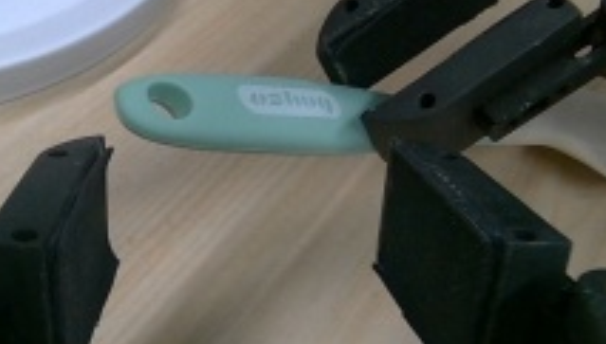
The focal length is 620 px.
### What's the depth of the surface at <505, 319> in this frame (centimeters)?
Around 8.1 centimeters.

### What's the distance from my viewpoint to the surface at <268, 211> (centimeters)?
Around 16.2 centimeters.

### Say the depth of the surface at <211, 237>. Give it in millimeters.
Around 151 millimeters.

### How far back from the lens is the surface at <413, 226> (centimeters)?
Around 9.7 centimeters.

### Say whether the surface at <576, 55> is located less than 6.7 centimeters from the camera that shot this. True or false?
False.

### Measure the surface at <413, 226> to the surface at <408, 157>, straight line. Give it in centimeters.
Around 1.1 centimeters.

